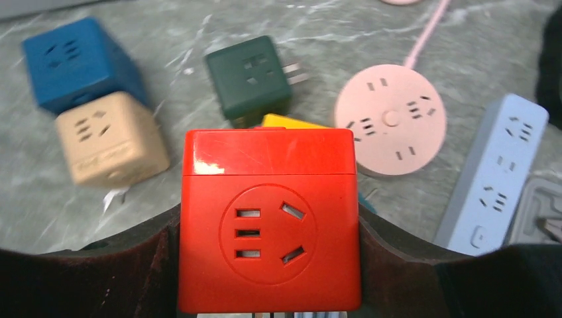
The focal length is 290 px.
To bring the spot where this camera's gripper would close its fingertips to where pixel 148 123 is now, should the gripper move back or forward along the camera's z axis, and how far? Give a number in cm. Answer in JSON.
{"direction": "forward", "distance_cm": 9.4}

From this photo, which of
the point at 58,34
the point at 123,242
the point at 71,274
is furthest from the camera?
the point at 58,34

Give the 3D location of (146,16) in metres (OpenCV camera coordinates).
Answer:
(-0.138, -0.140, 0.282)

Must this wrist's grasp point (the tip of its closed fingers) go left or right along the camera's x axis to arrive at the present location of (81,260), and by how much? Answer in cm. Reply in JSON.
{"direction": "left", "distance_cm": 3.0}

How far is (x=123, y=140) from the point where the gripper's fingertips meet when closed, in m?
0.13

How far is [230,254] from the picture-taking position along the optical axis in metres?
0.09

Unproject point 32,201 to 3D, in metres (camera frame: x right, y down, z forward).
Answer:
(-0.231, 0.040, 0.259)

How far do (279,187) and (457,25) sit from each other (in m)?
0.31

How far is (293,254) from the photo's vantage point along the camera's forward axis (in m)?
0.09

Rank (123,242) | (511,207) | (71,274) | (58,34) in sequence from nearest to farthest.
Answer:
(71,274) < (123,242) < (58,34) < (511,207)

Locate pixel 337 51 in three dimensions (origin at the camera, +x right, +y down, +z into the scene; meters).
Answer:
(0.051, -0.107, 0.288)

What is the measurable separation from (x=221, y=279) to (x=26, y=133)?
290mm

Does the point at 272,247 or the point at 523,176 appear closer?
the point at 272,247

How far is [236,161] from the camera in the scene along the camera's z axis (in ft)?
0.31

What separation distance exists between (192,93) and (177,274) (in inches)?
8.58

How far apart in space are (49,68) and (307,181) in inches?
8.93

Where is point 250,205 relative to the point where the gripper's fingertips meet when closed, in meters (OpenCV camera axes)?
(-0.006, -0.004, -0.058)

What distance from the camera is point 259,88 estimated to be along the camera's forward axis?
0.724ft

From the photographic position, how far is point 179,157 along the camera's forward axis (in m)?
0.27

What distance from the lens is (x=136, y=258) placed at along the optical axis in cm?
6.8

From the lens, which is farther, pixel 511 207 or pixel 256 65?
pixel 511 207

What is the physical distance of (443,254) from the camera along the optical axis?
6.5 centimetres

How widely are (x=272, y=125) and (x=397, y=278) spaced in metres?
0.16

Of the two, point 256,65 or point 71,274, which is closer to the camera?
point 71,274

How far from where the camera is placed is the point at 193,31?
28.3 cm

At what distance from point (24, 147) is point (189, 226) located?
0.28 meters

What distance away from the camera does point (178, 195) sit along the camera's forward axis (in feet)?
0.87
